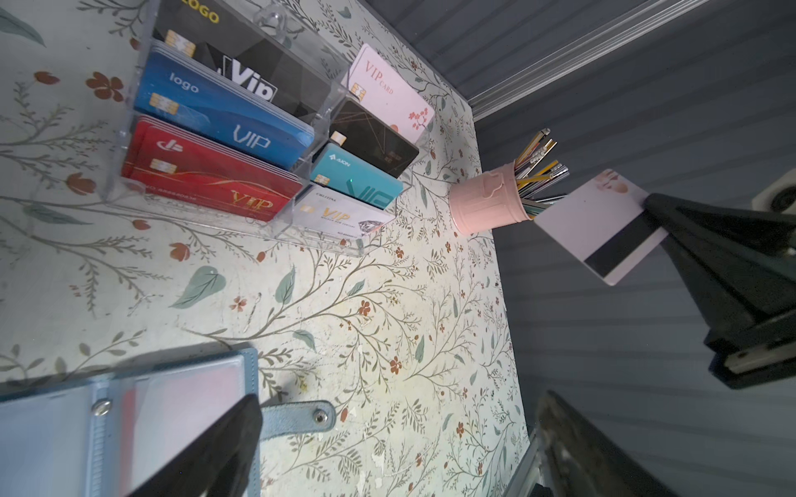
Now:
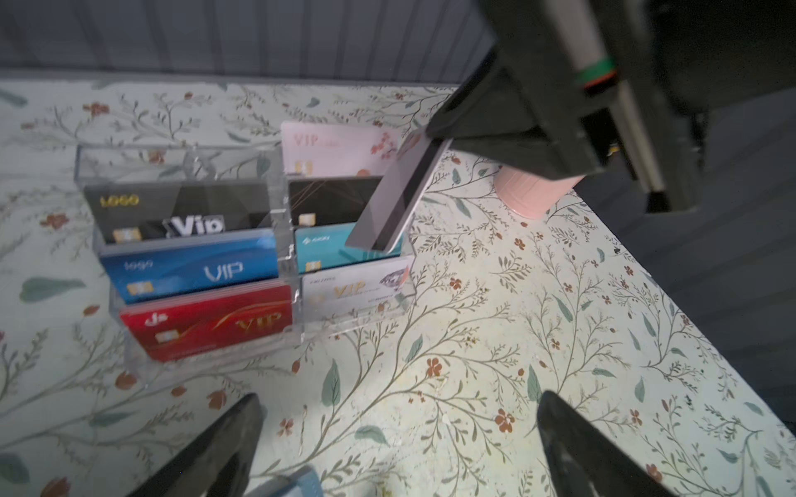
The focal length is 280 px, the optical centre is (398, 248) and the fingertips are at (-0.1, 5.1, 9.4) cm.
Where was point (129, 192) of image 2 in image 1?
[213, 8]
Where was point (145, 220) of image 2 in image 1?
[208, 42]
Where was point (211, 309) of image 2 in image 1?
[224, 167]
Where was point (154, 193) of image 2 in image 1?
[238, 26]
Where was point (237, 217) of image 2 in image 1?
[289, 98]
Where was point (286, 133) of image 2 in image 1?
[363, 55]
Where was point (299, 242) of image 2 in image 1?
[327, 154]
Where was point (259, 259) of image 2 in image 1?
[285, 148]
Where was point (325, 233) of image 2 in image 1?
[348, 160]
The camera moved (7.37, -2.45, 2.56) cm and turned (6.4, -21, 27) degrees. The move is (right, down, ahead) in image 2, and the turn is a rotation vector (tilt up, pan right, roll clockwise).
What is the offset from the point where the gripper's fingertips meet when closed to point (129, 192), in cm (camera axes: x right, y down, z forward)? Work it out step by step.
Same point in image 1: (213, 8)
Lens distortion: small
With the camera's turn undone = (213, 8) rotated by (-6.4, 21, -27) degrees = (282, 155)
Parallax in x = 282 − 129 = 153 px
Pixels from centre = 282 − 398 = -116 px
Depth = (focal length × move right − pixels from centre × move ahead) / parallax = (280 × 7.37 − (-116) × 2.56) / 153 = (2063.6 − (-296.96)) / 153 = 2360.56 / 153 = 15.4 cm
Right of the camera ≈ -14.9 cm
Down from the camera ≈ -2.9 cm
Offset = (right, down, depth) − fingertips = (-14.9, -2.9, 15.4) − (-0.1, 5.1, 9.4) = (-14.8, -8.0, 6.0) cm
If I closed now, would that point be between the fingertips? no
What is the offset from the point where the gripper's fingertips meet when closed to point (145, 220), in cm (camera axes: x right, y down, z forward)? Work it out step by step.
Same point in image 1: (208, 42)
Lens distortion: small
With the camera's turn undone = (208, 42) rotated by (-6.4, 21, -27) degrees = (288, 179)
Parallax in x = 288 − 145 = 143 px
Pixels from centre = 288 − 398 = -110 px
Depth = (focal length × move right − pixels from centre × move ahead) / parallax = (280 × 7.37 − (-110) × 2.56) / 143 = (2063.6 − (-281.6)) / 143 = 2345.2 / 143 = 16.4 cm
Right of the camera = (x − centre x) × depth / focal length = (145 − 398) × 16.4 / 280 = -14.8 cm
Down from the camera = (y − centre y) × depth / focal length = (220 − 248) × 16.4 / 280 = -1.6 cm
Offset = (right, down, depth) − fingertips = (-14.8, -1.6, 16.4) − (-0.1, 5.1, 9.4) = (-14.7, -6.7, 7.0) cm
If I closed now, would that point be between the fingertips? no
